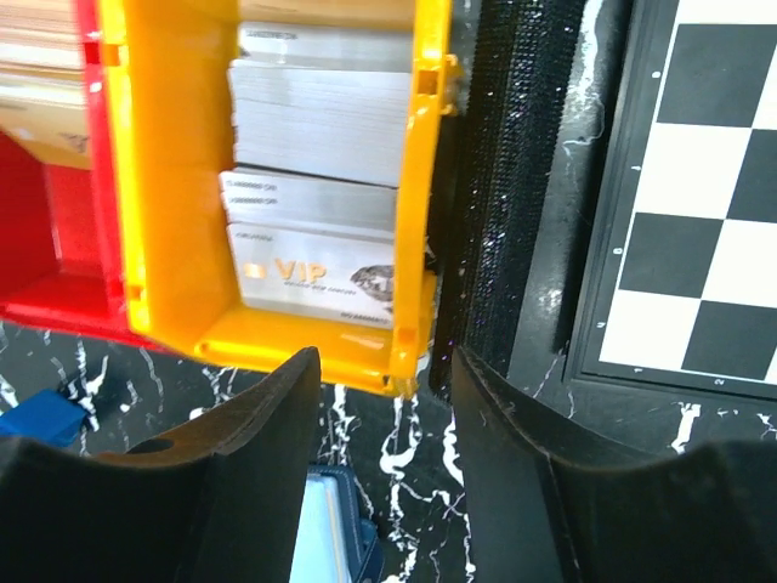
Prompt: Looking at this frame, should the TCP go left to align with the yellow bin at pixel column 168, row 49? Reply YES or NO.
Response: YES

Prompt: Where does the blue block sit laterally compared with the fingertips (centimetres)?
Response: 22.4 cm to the left

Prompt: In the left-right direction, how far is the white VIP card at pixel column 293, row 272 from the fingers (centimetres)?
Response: 4.8 cm to the left

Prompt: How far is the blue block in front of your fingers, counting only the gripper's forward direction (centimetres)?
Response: roughly 5.8 cm

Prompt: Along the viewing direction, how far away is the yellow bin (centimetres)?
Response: roughly 18.3 cm

